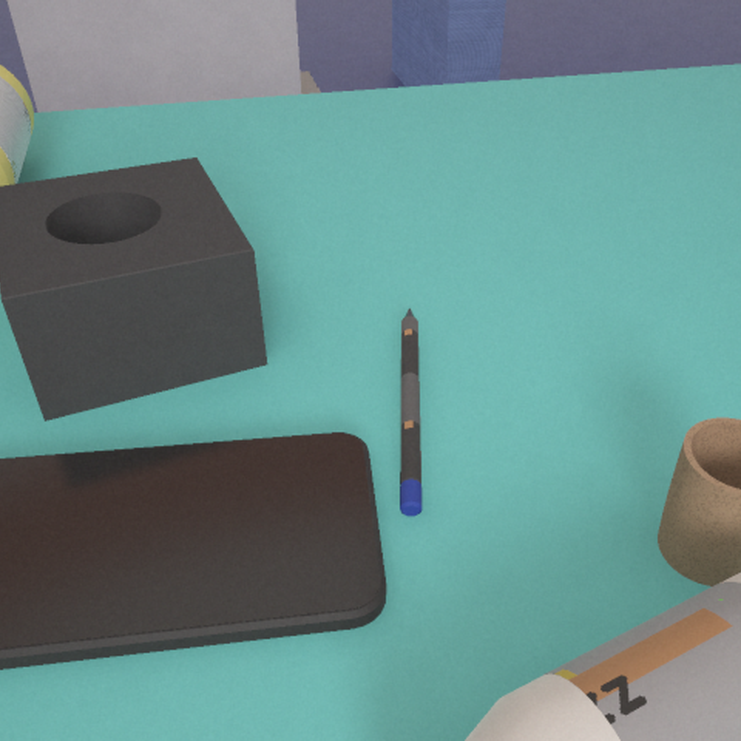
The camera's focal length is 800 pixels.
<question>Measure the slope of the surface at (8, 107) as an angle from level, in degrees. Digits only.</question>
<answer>63</answer>
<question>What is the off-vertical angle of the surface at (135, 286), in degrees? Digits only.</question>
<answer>0</answer>
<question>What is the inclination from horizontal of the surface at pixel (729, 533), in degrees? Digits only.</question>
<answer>89</answer>
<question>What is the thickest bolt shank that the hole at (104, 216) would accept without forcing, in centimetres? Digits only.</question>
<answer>4.2</answer>
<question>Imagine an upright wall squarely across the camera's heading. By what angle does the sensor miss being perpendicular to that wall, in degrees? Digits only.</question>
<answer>51</answer>
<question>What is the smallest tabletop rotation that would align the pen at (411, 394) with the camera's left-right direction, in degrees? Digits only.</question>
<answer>88</answer>
